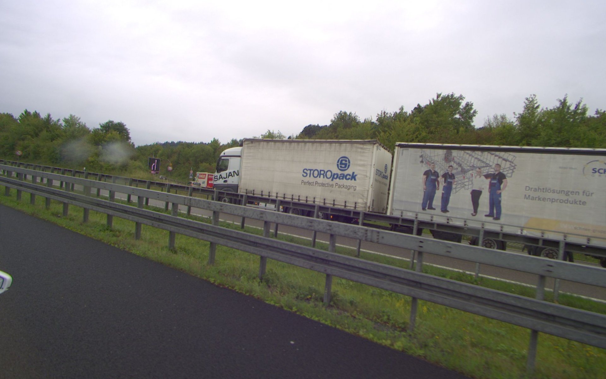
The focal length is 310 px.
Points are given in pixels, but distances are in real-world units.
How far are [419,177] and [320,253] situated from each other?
22.1 ft

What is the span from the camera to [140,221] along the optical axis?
6879mm

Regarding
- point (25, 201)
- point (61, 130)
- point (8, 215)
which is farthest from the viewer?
point (61, 130)

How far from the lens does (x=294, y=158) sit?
15.9m

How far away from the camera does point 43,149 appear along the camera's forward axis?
179ft

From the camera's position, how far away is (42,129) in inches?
2516

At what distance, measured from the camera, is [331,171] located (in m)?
14.8

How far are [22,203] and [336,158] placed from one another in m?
12.3

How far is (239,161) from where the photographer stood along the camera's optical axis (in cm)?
1792

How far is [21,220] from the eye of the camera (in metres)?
7.89

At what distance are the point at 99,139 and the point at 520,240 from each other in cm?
5852

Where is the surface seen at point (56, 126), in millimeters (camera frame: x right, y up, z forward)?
(-50493, 13891, 63312)

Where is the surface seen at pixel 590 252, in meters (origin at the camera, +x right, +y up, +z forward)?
(5.36, -0.98, 5.84)

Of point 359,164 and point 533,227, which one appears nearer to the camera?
point 533,227

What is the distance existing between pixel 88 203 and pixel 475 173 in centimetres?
1272

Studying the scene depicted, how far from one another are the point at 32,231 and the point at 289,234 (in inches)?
260

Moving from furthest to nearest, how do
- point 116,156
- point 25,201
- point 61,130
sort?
point 61,130
point 116,156
point 25,201

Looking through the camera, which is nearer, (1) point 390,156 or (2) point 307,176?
(1) point 390,156

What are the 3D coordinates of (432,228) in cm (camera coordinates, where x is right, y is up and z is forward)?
(300, -68, 726)

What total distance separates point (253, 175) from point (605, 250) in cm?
1439

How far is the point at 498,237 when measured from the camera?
6.58 m

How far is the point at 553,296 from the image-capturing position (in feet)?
19.4

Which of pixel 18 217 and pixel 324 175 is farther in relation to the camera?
pixel 324 175
